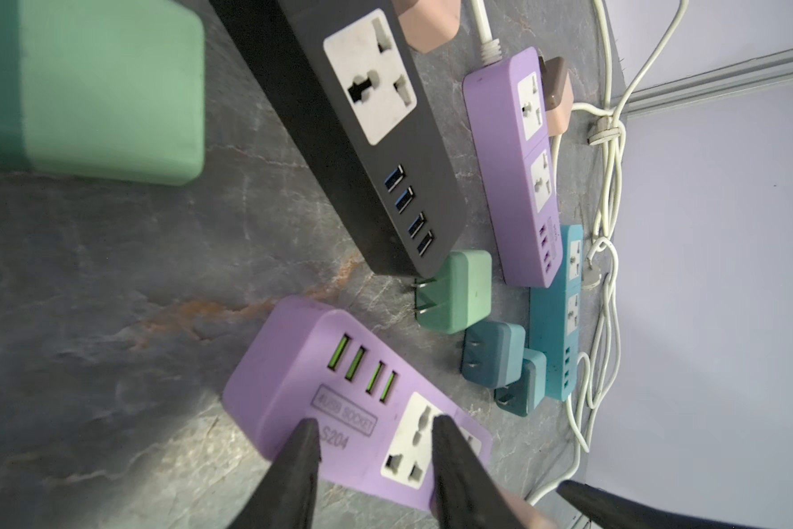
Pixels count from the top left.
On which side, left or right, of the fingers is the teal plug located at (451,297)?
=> To bring the tool in line with the teal plug located at (451,297), nudge it right.
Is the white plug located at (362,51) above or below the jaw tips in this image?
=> In the image, the white plug located at (362,51) is above the jaw tips.
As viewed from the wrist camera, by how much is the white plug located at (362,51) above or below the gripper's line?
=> The up/down offset of the white plug located at (362,51) from the tool axis, in the gripper's frame, is 102 millimeters up.
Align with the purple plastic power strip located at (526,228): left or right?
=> Horizontally, the purple plastic power strip located at (526,228) is offset from the gripper to the right.
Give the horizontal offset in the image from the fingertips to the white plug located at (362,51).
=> I need to move sideways to line up with the white plug located at (362,51), and the move is 1 millimeter left.
